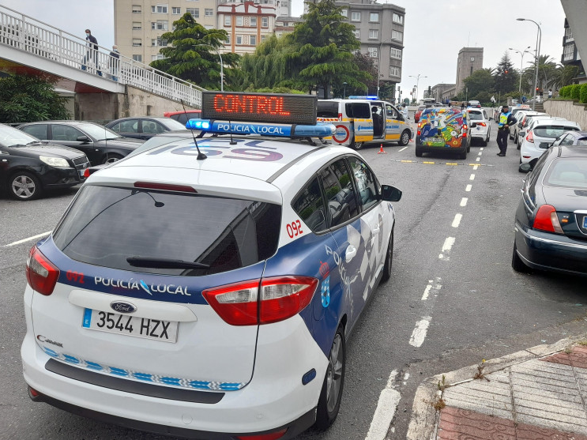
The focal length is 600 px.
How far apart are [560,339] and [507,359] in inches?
33.7

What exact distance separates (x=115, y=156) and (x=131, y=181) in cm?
1105

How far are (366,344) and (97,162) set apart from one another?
1055 cm

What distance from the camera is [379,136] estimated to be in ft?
80.1

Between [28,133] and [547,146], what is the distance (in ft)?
42.0

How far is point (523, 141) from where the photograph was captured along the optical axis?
62.2 feet

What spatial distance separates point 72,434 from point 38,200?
9.05 m

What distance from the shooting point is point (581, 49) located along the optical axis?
231 centimetres

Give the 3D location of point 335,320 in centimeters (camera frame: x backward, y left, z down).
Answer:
(-350, -25, 59)

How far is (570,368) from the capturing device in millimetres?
4346

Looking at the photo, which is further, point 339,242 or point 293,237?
point 339,242

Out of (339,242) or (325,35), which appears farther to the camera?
(325,35)

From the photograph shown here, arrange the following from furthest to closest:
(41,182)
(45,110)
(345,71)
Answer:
(345,71)
(45,110)
(41,182)

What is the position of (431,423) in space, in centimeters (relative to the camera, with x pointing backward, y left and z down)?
(-363, -84, 124)

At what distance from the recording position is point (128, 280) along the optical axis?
2959mm

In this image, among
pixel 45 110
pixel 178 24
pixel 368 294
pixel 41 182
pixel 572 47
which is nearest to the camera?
pixel 368 294

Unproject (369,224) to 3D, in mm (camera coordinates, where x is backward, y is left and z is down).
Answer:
(-4914, -625, 39)

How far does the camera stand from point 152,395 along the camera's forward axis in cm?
294

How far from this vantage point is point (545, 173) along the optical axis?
6.94 m

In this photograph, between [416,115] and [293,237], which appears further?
[416,115]

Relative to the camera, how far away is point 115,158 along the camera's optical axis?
13.8m

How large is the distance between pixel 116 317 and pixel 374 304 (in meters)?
3.37

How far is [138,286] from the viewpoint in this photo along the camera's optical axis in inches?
116
